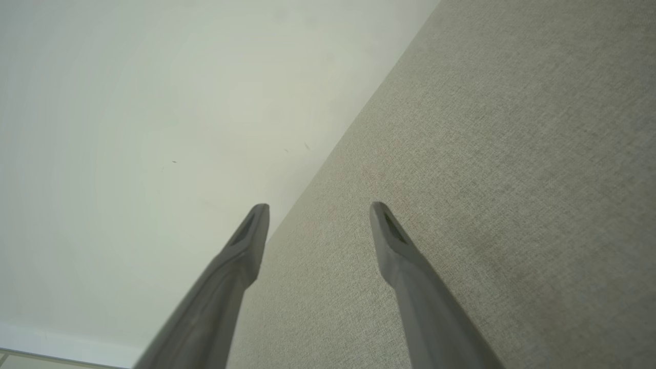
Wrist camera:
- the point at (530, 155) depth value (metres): 0.15
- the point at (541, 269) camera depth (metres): 0.12
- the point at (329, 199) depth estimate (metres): 0.34
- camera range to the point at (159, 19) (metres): 0.42
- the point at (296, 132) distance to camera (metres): 0.57
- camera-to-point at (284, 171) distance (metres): 0.62
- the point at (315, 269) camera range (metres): 0.30
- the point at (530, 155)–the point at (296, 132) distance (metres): 0.48
